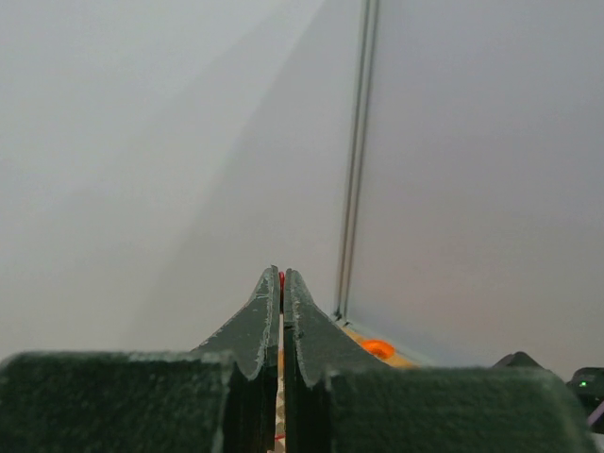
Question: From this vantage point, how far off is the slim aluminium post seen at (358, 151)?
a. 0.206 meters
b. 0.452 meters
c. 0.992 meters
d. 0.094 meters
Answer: c

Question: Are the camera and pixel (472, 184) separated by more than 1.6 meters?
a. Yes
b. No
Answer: b

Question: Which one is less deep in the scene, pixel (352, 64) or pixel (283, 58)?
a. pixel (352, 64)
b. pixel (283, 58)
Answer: b

